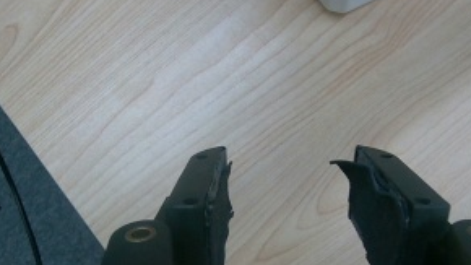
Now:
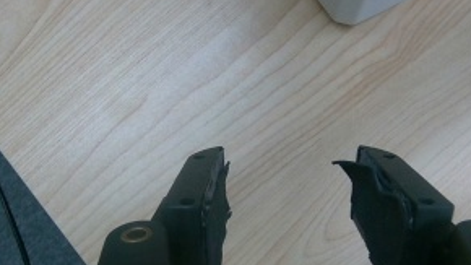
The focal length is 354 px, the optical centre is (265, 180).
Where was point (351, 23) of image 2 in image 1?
[343, 11]
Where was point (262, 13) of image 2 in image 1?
[260, 3]
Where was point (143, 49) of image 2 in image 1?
[151, 37]
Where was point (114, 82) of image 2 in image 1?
[123, 66]
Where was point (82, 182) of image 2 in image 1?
[92, 159]
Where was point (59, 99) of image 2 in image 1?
[73, 83]
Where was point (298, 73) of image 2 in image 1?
[293, 59]
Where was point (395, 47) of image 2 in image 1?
[384, 34]
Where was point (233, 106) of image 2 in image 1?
[232, 89]
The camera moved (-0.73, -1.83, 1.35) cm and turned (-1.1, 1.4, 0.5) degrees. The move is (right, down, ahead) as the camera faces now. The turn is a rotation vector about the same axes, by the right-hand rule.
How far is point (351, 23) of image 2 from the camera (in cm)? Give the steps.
Match in image 1: (343, 11)
Lens distortion: small
With the camera's turn undone = (343, 11) rotated by (1.1, -1.4, -0.5) degrees = (333, 3)
Shift in y = 3 - 23 = -20 px
Pixels from centre = 3 - 180 = -177 px
Depth = (focal length × move down - pixels from centre × move ahead) / shift = (354 × (-1.83) - (-177) × 1.35) / (-20) = (-647.82 - (-238.95)) / (-20) = -408.87 / (-20) = 20.4 cm
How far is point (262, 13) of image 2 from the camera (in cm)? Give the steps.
Match in image 1: (260, 3)
Lens distortion: small
With the camera's turn undone = (260, 3) rotated by (1.1, -1.4, -0.5) degrees = (250, -6)
Shift in y = -6 - 13 = -19 px
Pixels from centre = -6 - 180 = -186 px
Depth = (focal length × move down - pixels from centre × move ahead) / shift = (354 × (-1.83) - (-186) × 1.35) / (-19) = (-647.82 - (-251.1)) / (-19) = -396.72 / (-19) = 20.9 cm
